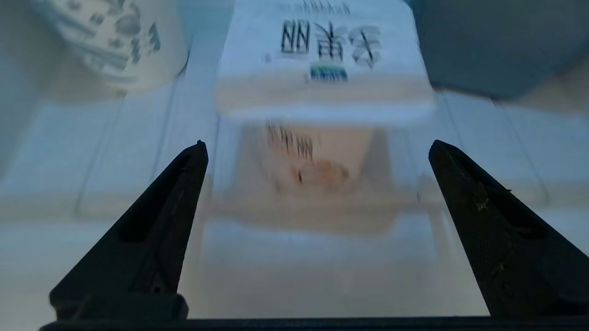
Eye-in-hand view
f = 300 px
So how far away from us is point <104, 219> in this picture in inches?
5.2
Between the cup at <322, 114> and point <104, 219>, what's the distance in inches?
4.3
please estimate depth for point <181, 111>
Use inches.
6.4
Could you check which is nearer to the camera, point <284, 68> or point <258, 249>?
point <284, 68>
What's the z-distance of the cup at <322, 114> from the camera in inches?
3.6
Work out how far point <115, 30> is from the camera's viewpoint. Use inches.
5.2
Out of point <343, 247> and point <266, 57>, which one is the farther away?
point <343, 247>
